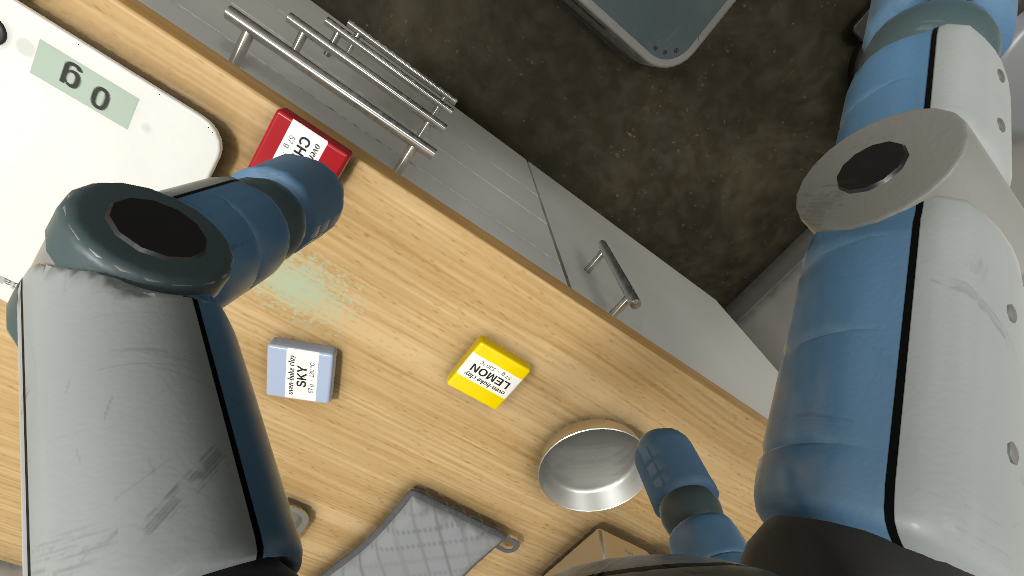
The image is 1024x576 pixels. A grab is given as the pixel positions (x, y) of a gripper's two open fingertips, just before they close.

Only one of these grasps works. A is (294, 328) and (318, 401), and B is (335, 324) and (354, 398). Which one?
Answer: A

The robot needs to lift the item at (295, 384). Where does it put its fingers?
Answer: [[259, 360], [347, 374]]

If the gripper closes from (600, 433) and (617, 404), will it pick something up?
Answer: Yes

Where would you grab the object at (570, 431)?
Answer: [[581, 398], [589, 439]]

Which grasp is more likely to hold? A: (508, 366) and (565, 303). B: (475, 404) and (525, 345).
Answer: B

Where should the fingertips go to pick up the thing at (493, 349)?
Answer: [[453, 349], [521, 388]]

